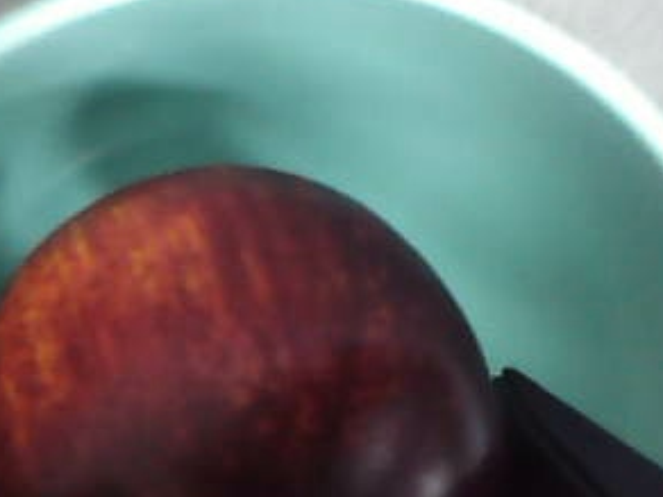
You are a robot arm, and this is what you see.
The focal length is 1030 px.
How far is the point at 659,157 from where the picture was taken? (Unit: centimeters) approx. 12.6 centimeters
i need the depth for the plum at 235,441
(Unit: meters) approx. 0.091 meters
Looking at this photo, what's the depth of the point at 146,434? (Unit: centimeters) approx. 9.1 centimeters
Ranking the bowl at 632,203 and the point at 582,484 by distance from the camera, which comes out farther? the bowl at 632,203
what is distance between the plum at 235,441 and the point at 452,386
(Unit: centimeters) approx. 2.3 centimeters
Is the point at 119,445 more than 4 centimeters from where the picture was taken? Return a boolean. true
